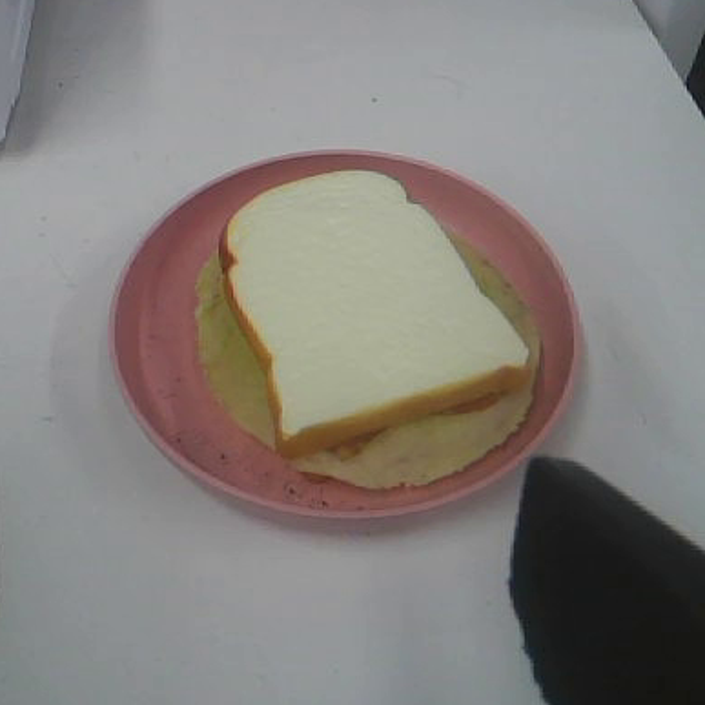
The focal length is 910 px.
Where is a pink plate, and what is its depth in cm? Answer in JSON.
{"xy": [183, 418], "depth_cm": 40.6}
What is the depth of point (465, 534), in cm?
36.7
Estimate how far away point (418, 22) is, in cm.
60.2
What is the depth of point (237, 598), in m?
0.356
